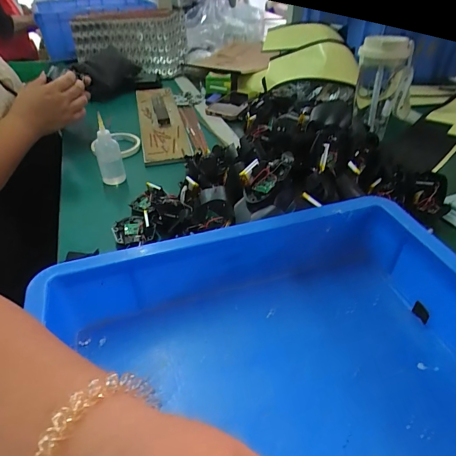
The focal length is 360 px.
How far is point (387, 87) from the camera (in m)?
0.68
